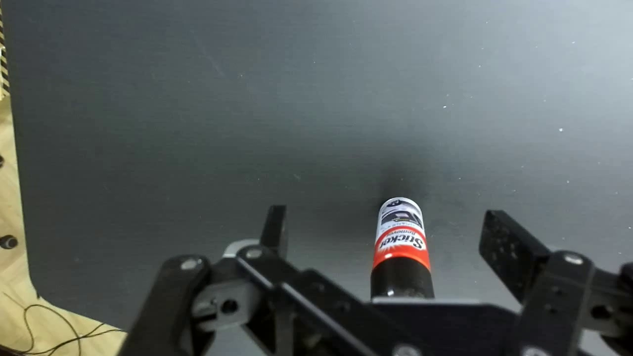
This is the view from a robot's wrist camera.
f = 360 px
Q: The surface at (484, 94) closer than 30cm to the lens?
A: Nope
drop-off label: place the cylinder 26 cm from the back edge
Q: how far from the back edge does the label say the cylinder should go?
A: 26 cm
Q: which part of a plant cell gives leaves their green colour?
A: the chloroplasts
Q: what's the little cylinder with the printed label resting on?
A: a dark flat surface
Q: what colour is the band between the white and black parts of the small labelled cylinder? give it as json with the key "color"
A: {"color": "red-orange"}
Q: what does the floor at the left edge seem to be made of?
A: wood
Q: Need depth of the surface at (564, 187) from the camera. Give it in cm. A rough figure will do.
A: 40cm
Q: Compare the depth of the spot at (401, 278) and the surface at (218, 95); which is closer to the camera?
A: The spot at (401, 278)
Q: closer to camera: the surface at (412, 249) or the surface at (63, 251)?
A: The surface at (412, 249)
